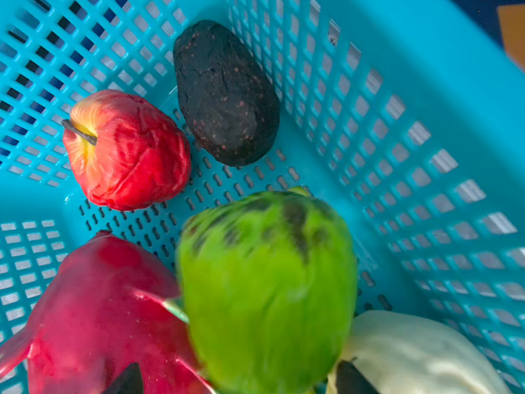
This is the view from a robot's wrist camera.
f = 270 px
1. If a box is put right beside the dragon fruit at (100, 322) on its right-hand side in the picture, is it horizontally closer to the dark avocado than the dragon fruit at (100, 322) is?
yes
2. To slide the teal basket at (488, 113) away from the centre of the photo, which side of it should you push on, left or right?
left
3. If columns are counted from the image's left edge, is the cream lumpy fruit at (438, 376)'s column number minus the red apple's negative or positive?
positive
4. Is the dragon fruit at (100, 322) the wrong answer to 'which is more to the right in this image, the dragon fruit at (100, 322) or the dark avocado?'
yes
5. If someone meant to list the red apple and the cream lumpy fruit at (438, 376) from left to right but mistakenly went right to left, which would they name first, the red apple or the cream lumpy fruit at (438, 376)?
the cream lumpy fruit
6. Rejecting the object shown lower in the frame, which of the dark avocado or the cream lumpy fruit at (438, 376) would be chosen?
the dark avocado
